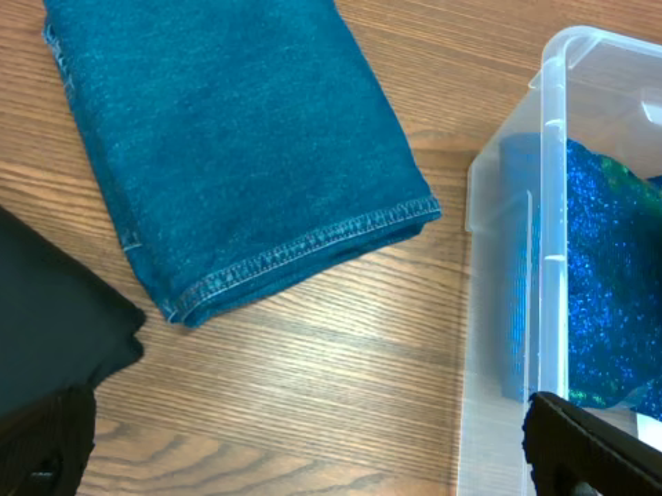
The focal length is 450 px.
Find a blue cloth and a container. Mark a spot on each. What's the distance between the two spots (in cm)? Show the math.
Blue cloth: at (258, 177), depth ≈ 28.8 cm
Container: at (629, 95), depth ≈ 30.4 cm
Difference across the image ≈ 25.9 cm
Depth difference = 30.4 − 28.8 = 1.6 cm
Straight-line distance = √(difference across the image² + depth difference²) = √(25.9² + 1.6²) = 25.9 cm
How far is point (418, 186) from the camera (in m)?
0.311
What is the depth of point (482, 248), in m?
0.346
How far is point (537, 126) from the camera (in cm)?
26.2
